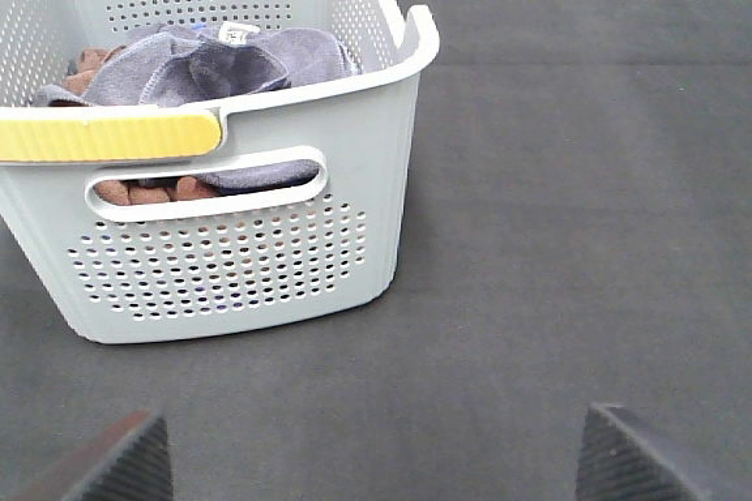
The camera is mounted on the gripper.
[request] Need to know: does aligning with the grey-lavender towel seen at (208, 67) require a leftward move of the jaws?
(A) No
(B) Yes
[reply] (B) Yes
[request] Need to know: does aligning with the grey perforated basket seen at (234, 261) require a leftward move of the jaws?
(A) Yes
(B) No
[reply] (A) Yes
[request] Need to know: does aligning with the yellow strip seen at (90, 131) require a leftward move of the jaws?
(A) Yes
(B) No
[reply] (A) Yes
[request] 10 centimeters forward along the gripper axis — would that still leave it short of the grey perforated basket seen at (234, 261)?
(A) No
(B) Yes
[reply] (B) Yes
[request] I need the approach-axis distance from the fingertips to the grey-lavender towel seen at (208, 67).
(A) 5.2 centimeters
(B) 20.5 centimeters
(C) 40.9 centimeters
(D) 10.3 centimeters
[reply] (C) 40.9 centimeters
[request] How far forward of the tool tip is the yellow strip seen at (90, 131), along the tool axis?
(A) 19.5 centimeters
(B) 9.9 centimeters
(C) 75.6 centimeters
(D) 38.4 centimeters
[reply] (A) 19.5 centimeters
